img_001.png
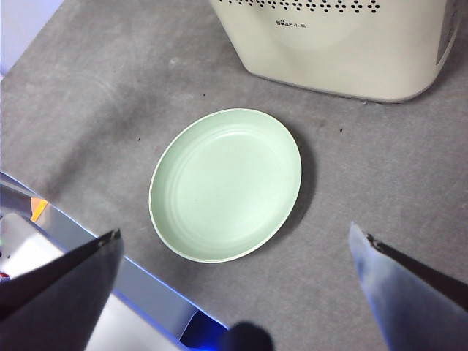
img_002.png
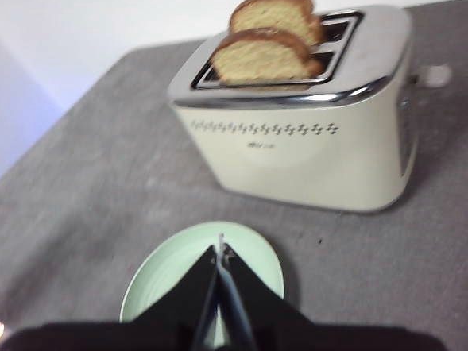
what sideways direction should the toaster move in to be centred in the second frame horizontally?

left

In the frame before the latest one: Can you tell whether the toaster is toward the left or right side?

right

